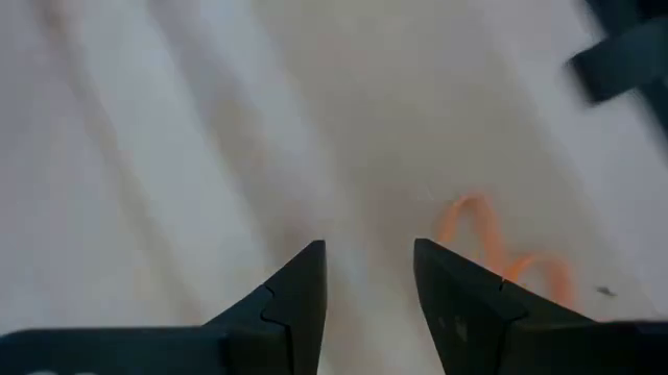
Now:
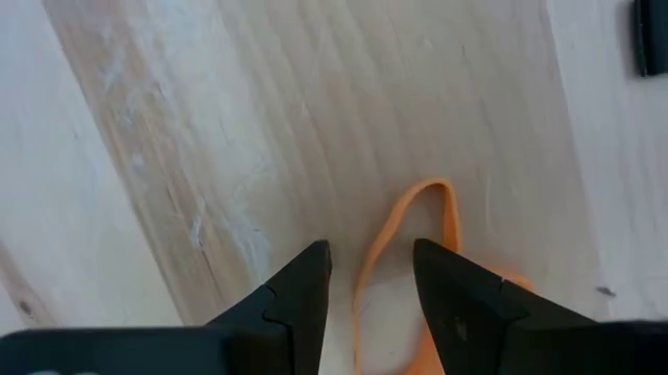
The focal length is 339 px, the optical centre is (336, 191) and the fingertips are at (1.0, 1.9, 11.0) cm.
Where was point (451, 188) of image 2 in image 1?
[483, 199]
